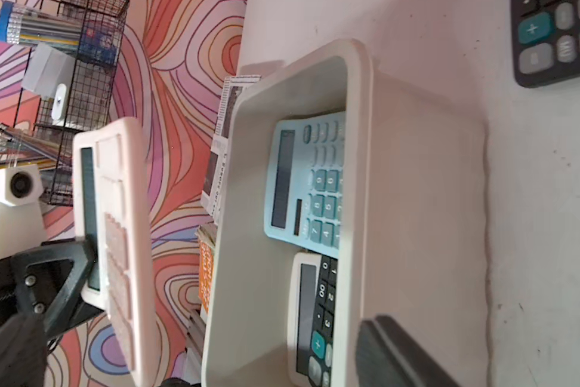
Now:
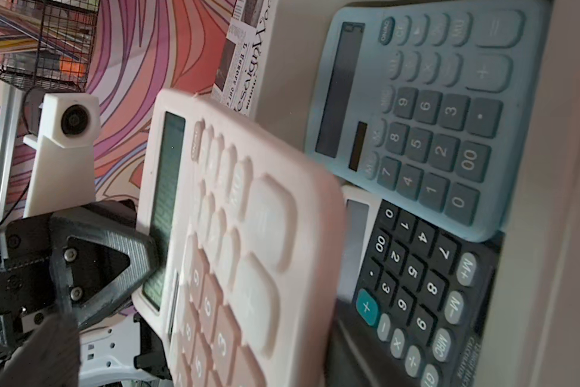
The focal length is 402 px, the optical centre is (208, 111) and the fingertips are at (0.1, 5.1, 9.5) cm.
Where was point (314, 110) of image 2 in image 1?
[268, 196]
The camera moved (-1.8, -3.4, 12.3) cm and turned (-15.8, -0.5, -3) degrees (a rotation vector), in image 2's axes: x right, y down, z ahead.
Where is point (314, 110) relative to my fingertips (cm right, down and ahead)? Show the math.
In image 1: (268, 196)
Lens distortion: small
Corrected for the turn = (268, 196) rotated by (15.8, 0.5, 3) degrees = (269, 87)
Parallax in x = 269 − 314 = -45 px
Pixels from centre = 269 − 208 = 61 px
Depth = (focal length × move right − pixels from centre × move ahead) / parallax = (402 × (-1.8) − 61 × 12.3) / (-45) = (-723.6 − 750.3) / (-45) = -1473.9 / (-45) = 32.8 cm
Right of the camera = (x − centre x) × depth / focal length = (314 − 208) × 32.8 / 402 = 8.6 cm
Down from the camera = (y − centre y) × depth / focal length = (110 − 111) × 32.8 / 402 = -0.1 cm
Offset = (right, down, depth) − fingertips = (8.6, -0.1, 32.8) − (0.1, 5.1, 9.5) = (8.5, -5.2, 23.3) cm
Is that point where the fingertips would close? no
